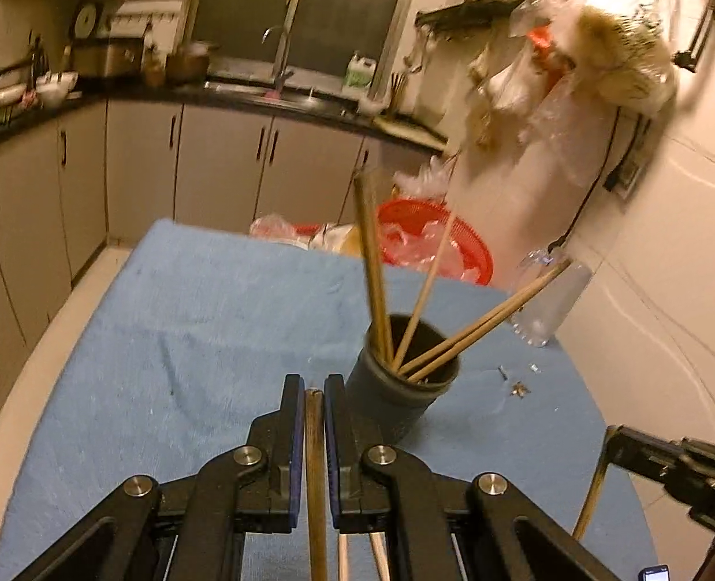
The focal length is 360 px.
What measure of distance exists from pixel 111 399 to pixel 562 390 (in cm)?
57.6

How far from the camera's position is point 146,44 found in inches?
47.15

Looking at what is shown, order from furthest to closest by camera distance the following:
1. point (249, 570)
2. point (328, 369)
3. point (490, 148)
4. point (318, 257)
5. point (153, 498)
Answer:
point (490, 148), point (318, 257), point (328, 369), point (249, 570), point (153, 498)

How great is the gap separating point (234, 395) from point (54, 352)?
44.43 inches

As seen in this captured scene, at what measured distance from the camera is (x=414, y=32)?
1497mm

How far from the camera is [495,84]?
0.841 m

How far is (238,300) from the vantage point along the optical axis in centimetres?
39.9

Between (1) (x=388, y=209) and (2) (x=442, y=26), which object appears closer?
(1) (x=388, y=209)

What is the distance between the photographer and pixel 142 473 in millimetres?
207

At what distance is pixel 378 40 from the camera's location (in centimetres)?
160.8

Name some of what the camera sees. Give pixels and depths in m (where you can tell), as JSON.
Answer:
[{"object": "chopstick", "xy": [317, 516]}, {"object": "clear glass jug", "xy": [547, 300]}, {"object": "blue cloth", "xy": [178, 347], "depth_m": 0.313}, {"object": "red basket", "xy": [438, 238]}, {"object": "dark round holder", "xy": [398, 382], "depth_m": 0.254}]

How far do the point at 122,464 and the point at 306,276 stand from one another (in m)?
0.334

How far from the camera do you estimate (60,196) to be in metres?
0.899

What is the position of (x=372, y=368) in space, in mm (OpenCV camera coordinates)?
(12, 58, 261)

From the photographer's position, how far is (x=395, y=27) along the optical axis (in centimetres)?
152.2

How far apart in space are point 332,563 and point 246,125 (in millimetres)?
1388

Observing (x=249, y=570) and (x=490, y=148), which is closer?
(x=249, y=570)

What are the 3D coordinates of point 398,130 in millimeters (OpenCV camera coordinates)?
(182, -653, 1349)
